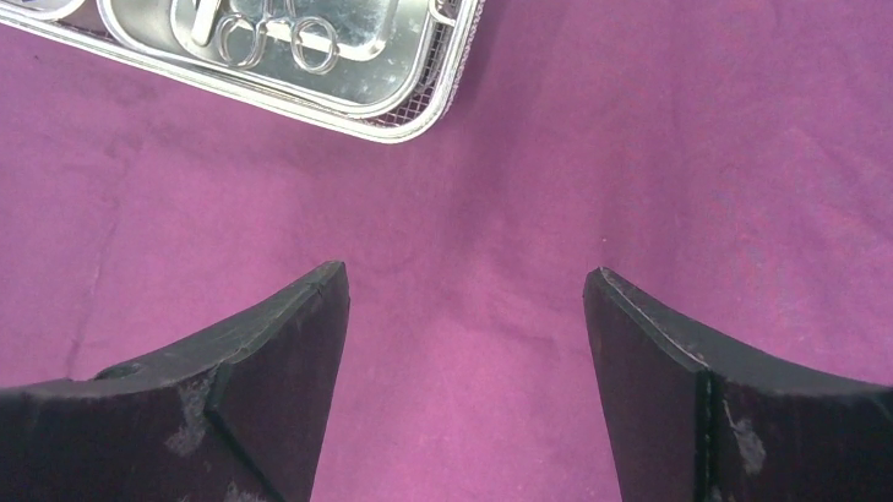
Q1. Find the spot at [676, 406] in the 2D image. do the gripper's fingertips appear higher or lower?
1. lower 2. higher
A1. 2

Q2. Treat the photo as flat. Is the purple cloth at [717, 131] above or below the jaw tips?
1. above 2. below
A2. 1

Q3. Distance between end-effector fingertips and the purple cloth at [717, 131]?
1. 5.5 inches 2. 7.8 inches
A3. 2

